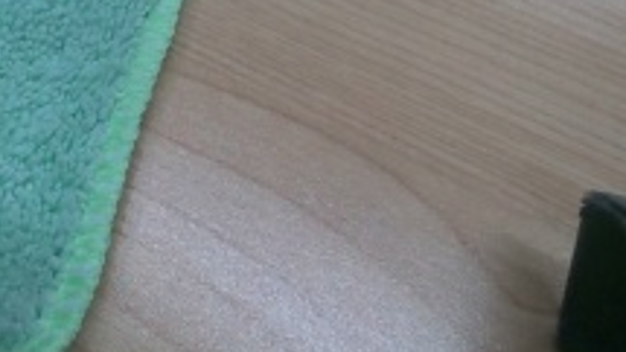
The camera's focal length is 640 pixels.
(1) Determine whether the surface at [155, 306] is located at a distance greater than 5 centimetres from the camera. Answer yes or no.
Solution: yes
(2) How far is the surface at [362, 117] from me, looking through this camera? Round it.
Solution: roughly 12 centimetres
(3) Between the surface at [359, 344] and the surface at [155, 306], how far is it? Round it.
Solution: roughly 3 centimetres
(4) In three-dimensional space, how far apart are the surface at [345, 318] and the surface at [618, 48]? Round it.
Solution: roughly 8 centimetres
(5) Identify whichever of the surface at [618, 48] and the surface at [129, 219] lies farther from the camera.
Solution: the surface at [618, 48]
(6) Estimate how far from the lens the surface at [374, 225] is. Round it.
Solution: roughly 11 centimetres
